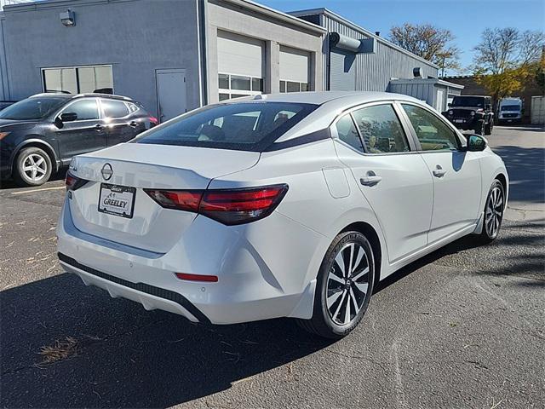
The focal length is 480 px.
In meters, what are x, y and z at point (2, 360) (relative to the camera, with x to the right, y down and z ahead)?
(-1.66, 0.96, 2.98)

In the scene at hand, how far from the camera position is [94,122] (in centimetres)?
959

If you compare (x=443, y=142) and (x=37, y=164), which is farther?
(x=37, y=164)

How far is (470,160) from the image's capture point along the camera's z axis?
4605 mm

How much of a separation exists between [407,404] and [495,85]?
5149 centimetres

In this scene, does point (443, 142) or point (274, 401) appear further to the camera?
point (443, 142)

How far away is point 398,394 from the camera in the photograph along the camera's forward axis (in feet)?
8.61

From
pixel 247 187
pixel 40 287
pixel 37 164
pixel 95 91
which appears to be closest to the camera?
pixel 247 187

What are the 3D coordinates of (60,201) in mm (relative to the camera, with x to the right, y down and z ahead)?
(-3225, -45, 7375)

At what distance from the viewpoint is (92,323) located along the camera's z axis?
3447 mm

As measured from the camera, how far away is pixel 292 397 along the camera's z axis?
261 cm

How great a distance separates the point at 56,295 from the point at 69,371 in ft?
4.07

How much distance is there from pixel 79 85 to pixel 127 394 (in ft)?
52.4

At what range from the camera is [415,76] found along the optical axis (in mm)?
34469

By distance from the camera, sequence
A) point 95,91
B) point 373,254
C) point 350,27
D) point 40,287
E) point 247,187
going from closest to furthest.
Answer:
point 247,187 → point 373,254 → point 40,287 → point 95,91 → point 350,27

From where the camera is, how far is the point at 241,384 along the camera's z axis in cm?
273

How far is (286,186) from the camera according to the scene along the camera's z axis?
270 centimetres

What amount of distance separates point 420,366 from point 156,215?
70.5 inches

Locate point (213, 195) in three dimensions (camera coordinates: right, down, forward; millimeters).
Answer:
(-306, -46, 2504)

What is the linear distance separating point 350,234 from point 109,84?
14840mm

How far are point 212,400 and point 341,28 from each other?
75.7 ft

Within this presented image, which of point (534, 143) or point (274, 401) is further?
point (534, 143)

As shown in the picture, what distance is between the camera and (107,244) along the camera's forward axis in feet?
9.36
